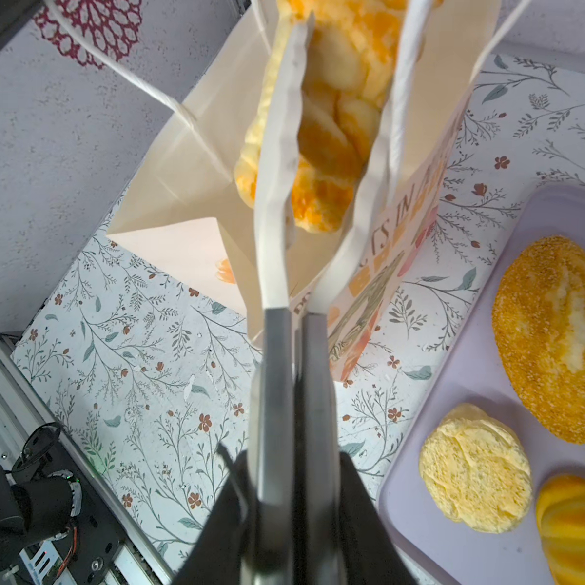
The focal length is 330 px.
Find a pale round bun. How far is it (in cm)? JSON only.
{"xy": [475, 466], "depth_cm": 26.5}
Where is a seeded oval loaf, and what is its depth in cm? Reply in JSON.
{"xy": [565, 340], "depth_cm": 26.6}
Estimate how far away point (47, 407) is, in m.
0.475
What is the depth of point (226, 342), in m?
0.419
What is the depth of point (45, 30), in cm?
44.6
